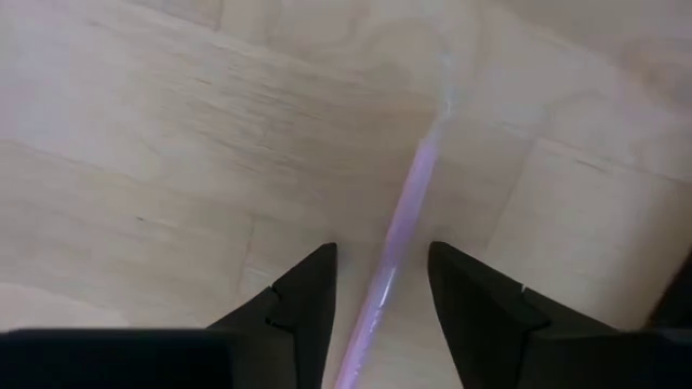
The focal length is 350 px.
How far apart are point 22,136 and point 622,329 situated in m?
0.199

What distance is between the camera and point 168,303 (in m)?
0.113

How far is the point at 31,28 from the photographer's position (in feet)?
0.300

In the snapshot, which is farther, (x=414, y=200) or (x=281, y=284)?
(x=414, y=200)

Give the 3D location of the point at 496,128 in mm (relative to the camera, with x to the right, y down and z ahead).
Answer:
(43, -20, 102)

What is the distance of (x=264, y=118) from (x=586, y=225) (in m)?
0.105

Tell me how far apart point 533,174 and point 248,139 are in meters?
0.086

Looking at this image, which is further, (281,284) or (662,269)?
(662,269)

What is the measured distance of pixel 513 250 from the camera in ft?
0.367

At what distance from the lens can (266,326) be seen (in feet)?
0.191

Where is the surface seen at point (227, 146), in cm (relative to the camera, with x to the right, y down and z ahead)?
(-3.4, -1.5, 10.1)

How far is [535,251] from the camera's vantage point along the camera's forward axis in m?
0.112

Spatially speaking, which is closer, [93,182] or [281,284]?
[281,284]

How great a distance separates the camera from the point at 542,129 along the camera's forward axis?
0.335 ft

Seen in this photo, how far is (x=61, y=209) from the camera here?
10.4 centimetres

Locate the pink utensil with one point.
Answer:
(407, 222)

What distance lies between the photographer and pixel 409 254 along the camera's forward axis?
111mm

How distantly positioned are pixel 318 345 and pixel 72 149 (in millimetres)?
89
